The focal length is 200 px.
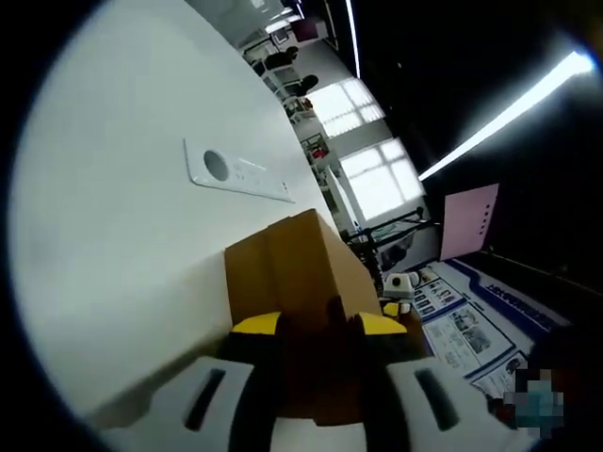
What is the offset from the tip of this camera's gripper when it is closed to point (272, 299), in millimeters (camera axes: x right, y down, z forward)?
(-27, 1, 8)

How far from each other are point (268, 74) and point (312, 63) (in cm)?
411.1

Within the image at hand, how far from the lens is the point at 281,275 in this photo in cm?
13.7

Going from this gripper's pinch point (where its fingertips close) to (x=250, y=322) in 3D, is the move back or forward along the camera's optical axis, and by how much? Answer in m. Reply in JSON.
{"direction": "back", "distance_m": 0.024}

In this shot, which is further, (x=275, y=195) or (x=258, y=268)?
(x=275, y=195)

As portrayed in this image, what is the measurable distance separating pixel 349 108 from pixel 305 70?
1.997 m

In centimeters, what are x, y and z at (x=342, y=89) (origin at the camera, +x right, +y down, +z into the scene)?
(83.3, -412.9, 488.3)

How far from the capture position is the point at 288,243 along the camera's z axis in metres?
0.145

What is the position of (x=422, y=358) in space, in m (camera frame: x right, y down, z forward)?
(0.045, 0.055, 0.061)

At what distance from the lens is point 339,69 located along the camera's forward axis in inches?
183.59

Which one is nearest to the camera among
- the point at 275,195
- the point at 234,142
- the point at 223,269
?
the point at 223,269

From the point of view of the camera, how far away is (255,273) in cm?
14.8

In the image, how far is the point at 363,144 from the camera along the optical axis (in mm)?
4976

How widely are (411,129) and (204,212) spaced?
4977mm

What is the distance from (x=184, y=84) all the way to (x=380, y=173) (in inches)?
209.59

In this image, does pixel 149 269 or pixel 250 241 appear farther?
pixel 250 241

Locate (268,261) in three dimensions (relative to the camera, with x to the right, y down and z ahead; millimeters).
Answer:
(-35, 25, 147)

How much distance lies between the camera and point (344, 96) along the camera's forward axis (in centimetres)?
490.7

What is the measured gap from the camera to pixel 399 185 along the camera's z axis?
4.930m

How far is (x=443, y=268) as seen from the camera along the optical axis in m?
4.081

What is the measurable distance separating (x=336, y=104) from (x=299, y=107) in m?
1.594

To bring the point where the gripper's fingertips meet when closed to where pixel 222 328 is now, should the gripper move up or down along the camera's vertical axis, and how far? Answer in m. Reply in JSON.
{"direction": "down", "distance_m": 0.044}

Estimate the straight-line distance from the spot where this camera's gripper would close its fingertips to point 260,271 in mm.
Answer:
48

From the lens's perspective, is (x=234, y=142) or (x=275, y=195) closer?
(x=234, y=142)

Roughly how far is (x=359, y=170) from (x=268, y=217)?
513.6 cm

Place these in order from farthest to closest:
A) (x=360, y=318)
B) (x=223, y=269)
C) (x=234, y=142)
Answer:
(x=234, y=142)
(x=223, y=269)
(x=360, y=318)

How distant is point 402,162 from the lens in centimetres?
484.4
